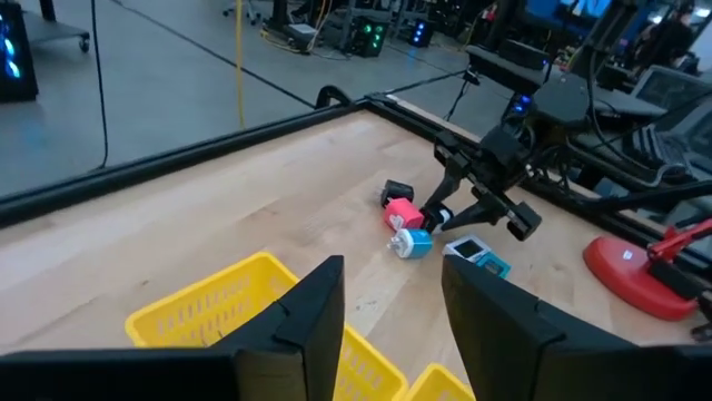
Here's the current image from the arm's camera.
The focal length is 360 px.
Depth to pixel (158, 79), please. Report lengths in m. 2.503 m
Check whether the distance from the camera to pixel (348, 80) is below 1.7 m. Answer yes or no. no
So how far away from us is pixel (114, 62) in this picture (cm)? 251.4 cm
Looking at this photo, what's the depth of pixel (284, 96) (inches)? 114.5 in
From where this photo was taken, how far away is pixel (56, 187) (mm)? 342 mm
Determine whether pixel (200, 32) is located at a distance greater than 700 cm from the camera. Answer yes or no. no
